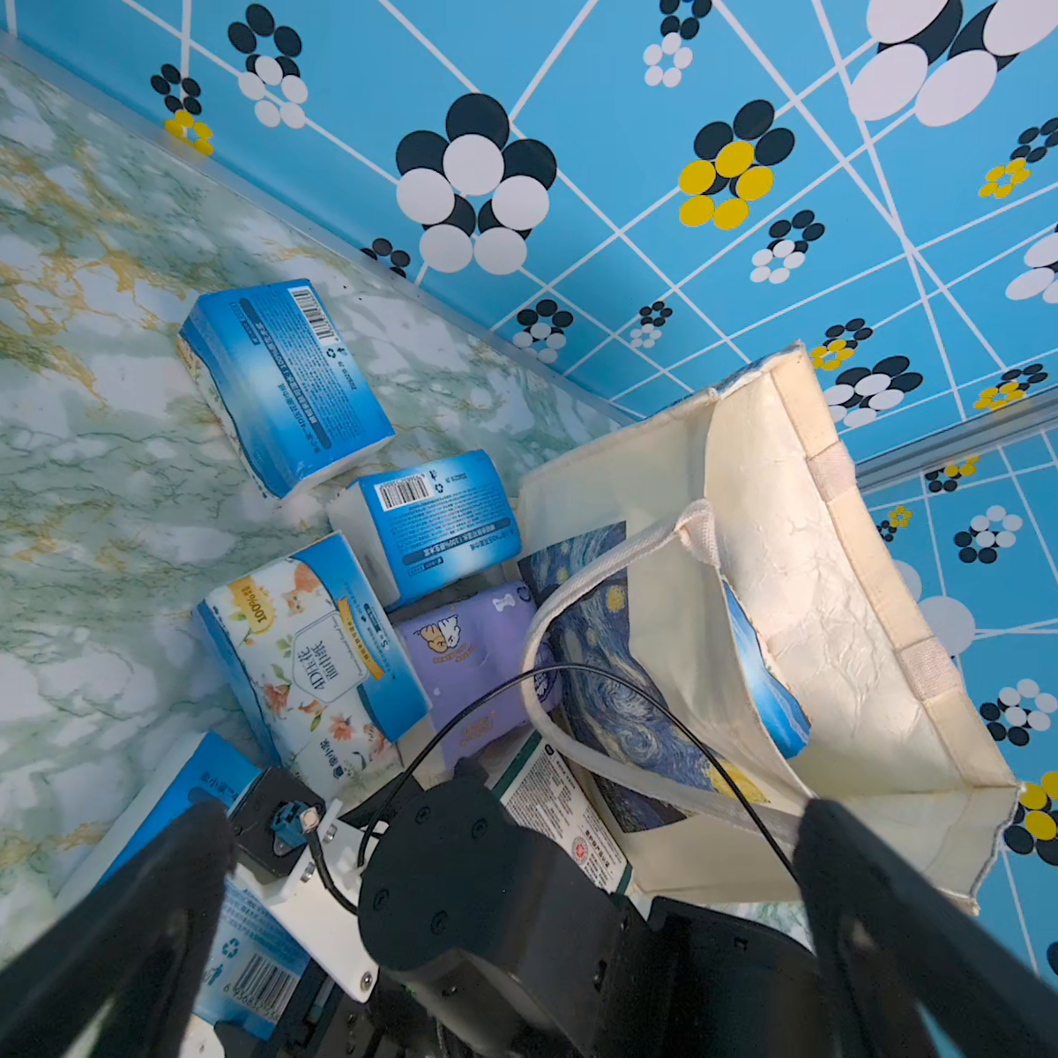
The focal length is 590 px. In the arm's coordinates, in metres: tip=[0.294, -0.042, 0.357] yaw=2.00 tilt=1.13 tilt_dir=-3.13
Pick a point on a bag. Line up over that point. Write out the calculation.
Bag: pixel (753, 468)
Going straight down, the gripper lands at: (97, 847)
Gap right in the picture ≈ 0.342 m
Gap up in the picture ≈ 0.246 m
Picture right, in the arm's axes = (cos(yaw), sin(yaw)) = (cos(2.00), sin(2.00)) = (-0.416, 0.909)
Picture up, in the arm's axes = (-sin(yaw), cos(yaw)) = (-0.909, -0.416)
Move = gap right × picture right + gap up × picture up = 0.342 × (-0.416, 0.909) + 0.246 × (-0.909, -0.416) = (-0.366, 0.209) m
New position = tip + move = (0.294, -0.042) + (-0.366, 0.209) = (-0.072, 0.167) m
Distance to move = √((-0.366)² + 0.209²) = 0.421 m
Lined up already (within 0.02 m)? 0.421 ≥ 0.02, so no
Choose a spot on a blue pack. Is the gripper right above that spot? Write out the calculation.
Blue pack: pixel (265, 354)
Going straight down, the gripper lands at: (97, 847)
Gap right in the picture ≈ 0.007 m
Gap up in the picture ≈ 0.278 m
Picture right, in the arm's axes = (cos(yaw), sin(yaw)) = (cos(2.00), sin(2.00)) = (-0.416, 0.909)
Picture up, in the arm's axes = (-sin(yaw), cos(yaw)) = (-0.909, -0.416)
Move = gap right × picture right + gap up × picture up = 0.007 × (-0.416, 0.909) + 0.278 × (-0.909, -0.416) = (-0.256, -0.109) m
New position = tip + move = (0.294, -0.042) + (-0.256, -0.109) = (0.038, -0.151) m
Distance to move = √((-0.256)² + (-0.109)²) = 0.278 m
Lined up (within 0.02 m)? 0.278 ≥ 0.02, so no
